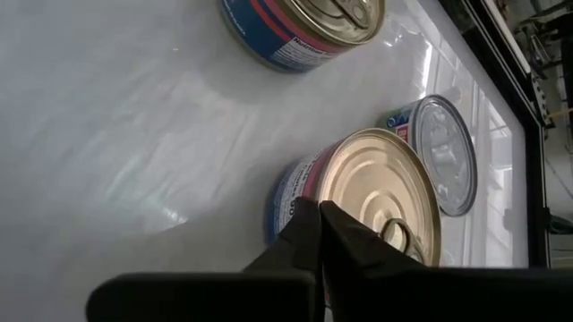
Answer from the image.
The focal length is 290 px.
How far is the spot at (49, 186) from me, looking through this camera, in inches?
About 3.3 in from the camera.

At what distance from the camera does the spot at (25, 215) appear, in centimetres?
It's about 8.1 cm away.

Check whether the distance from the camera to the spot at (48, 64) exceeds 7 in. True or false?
false

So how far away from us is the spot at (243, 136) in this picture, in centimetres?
It's 12.4 cm away.

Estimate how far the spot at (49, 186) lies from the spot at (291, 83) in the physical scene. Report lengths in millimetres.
Around 103 mm.

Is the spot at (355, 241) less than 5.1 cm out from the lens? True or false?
false

